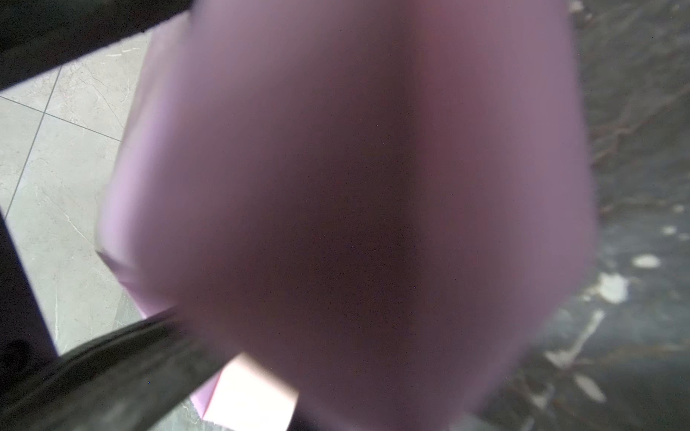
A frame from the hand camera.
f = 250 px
Question: Say the depth of point <615, 28>. Tell me briefly.
Answer: Maybe 68 mm.

Question: whether point <40, 167> is farther from the viewer than point <507, 402>
Reply YES or NO.
Answer: YES

Question: How far from the camera would you say point <68, 208> is? Answer in a sentence.
Answer: The depth is 447 mm.

Question: Find the distance between point <78, 17> and the camera. Answer in a sentence.
Answer: The camera is 59 mm from point <78, 17>.

Question: Point <92, 301> or point <100, 35>, farther from camera? Answer in a sentence.
Answer: I think point <92, 301>.

Question: Straight-line distance, point <78, 17> to point <68, 208>? Answer in a sentence.
Answer: They're about 606 mm apart.

